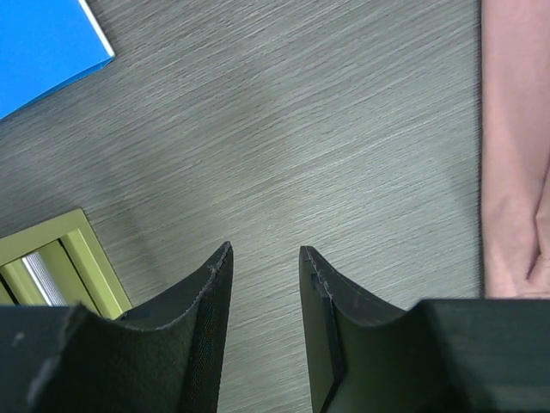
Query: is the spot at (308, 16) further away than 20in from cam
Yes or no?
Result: no
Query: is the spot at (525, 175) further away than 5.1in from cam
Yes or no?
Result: yes
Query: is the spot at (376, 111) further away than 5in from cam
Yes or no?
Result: yes
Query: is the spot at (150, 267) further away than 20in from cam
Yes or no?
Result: no
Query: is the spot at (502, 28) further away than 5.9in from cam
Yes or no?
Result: yes
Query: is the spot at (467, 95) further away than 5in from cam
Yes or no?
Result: yes
